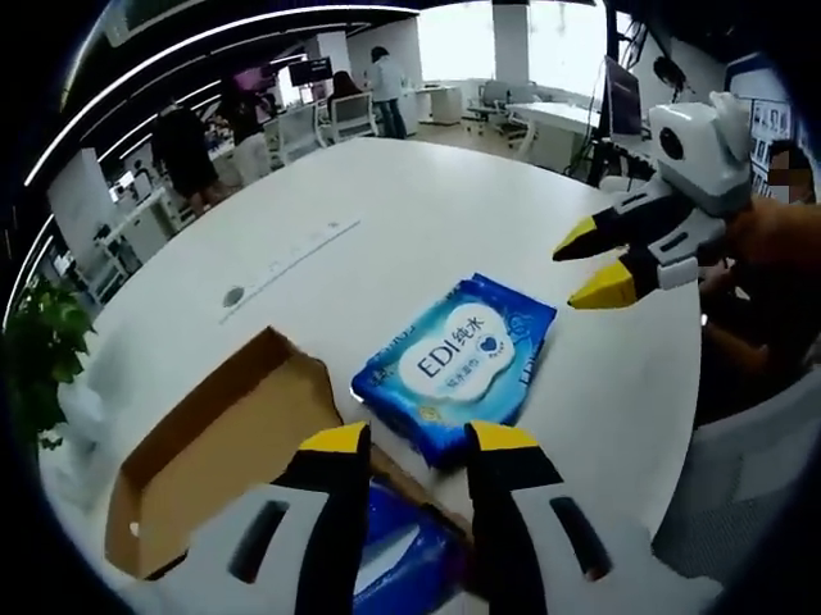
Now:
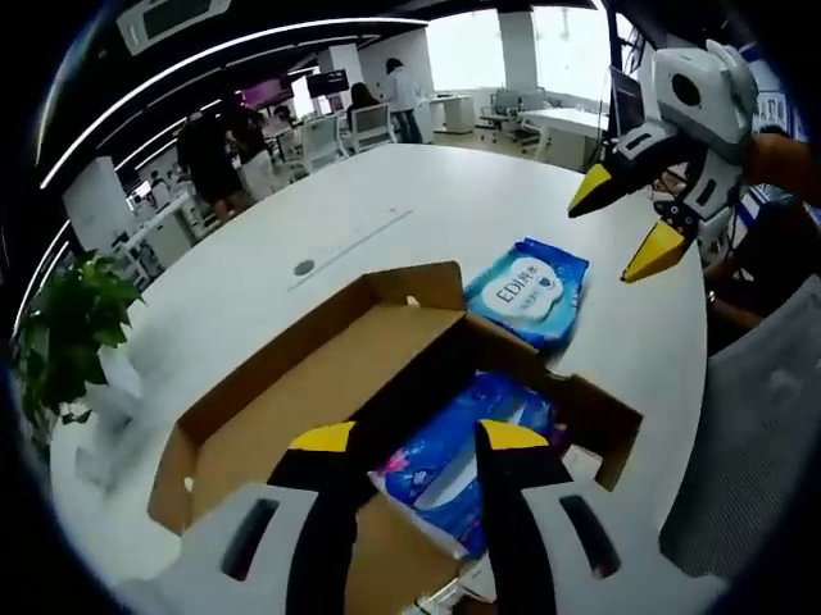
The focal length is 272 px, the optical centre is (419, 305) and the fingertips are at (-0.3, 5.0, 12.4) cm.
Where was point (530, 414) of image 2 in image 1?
[422, 548]
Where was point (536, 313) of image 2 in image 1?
[469, 393]
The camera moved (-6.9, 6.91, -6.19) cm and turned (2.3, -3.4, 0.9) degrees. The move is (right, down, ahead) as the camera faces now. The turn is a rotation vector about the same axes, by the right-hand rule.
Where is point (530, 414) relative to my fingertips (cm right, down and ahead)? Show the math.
In image 1: (422, 548)
Lens distortion: too large to triangulate
Depth by eye ≈ 16.8 cm
Right of the camera ≈ 7.8 cm
Down from the camera ≈ 7.7 cm
Offset = (right, down, depth) - fingertips = (7.8, 7.7, 16.8) - (-0.3, 5.0, 12.4) = (8.1, 2.7, 4.4) cm
Between the fingers? no
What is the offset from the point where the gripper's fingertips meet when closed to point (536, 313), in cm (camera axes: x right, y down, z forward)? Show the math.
In image 1: (469, 393)
Lens distortion: small
Corrected for the turn = (469, 393) rotated by (-2.3, 3.4, -0.9) degrees = (488, 406)
Shift in y = 406 - 313 = 93 px
Pixels from centre = 406 - 305 = 101 px
Depth = (focal length × move down - pixels from centre × move ahead) / shift = (272 × 6.91 - 101 × (-6.19)) / 93 = (1879.52 - (-625.19)) / 93 = 2504.71 / 93 = 26.9 cm
Right of the camera ≈ 12.4 cm
Down from the camera ≈ 0.8 cm
Offset = (right, down, depth) - fingertips = (12.4, 0.8, 26.9) - (-0.3, 5.0, 12.4) = (12.7, -4.2, 14.5) cm
Between the fingers? no
